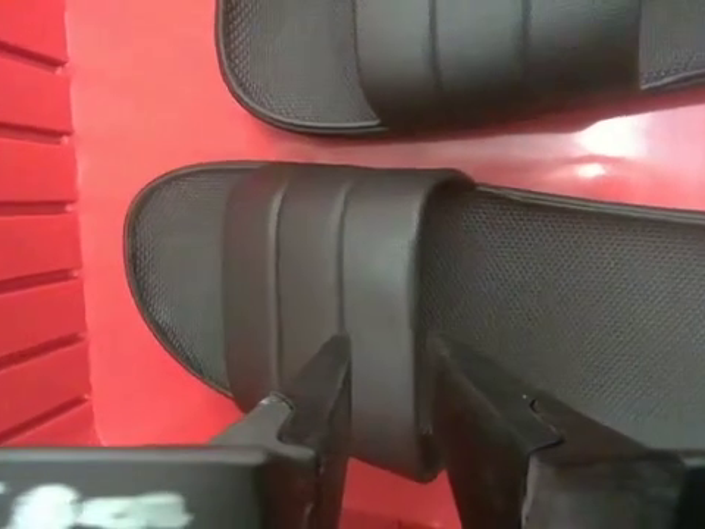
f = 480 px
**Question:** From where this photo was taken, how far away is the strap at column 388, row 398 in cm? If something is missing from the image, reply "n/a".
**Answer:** 14.3 cm.

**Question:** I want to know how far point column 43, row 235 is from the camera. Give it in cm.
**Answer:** 21.2 cm.

